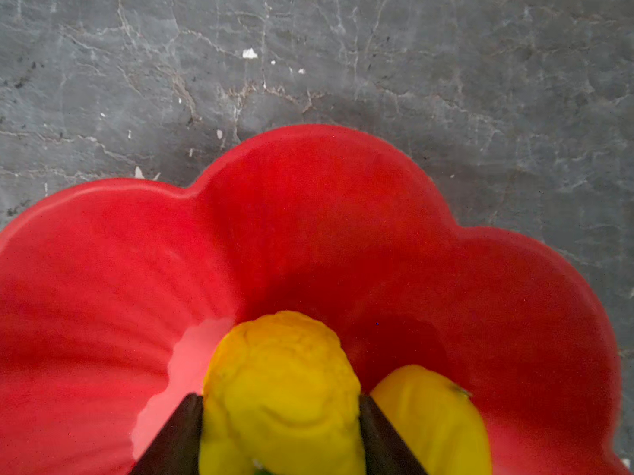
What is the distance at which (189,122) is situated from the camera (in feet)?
0.434

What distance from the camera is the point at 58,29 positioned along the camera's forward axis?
0.122m

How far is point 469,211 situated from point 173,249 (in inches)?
5.56

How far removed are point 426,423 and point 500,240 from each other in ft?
0.208

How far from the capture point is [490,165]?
15.8 centimetres

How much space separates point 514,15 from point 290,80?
11.8 cm

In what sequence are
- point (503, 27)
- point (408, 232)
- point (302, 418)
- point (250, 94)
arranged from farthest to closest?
point (503, 27), point (250, 94), point (408, 232), point (302, 418)

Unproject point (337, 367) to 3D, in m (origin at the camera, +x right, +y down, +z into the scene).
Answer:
(0.005, 0.035, 0.084)

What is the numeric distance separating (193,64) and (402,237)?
0.392 feet

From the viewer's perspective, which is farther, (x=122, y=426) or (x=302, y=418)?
(x=122, y=426)

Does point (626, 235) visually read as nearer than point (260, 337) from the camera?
No

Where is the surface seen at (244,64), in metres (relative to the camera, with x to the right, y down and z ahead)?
(-0.035, -0.077, 0.136)

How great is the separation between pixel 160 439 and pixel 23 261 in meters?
0.071

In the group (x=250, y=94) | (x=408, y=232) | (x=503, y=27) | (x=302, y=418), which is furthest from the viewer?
(x=503, y=27)

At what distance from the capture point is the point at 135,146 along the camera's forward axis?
0.421 feet

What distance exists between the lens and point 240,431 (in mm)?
70

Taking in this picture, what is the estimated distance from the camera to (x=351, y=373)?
88 mm

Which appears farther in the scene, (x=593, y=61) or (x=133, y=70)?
(x=593, y=61)

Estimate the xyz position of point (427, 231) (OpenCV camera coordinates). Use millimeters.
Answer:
(38, -2, 108)

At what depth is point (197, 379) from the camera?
0.427 feet

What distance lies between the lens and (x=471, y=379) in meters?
0.130

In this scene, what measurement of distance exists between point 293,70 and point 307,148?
68 millimetres

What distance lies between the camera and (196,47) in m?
0.133
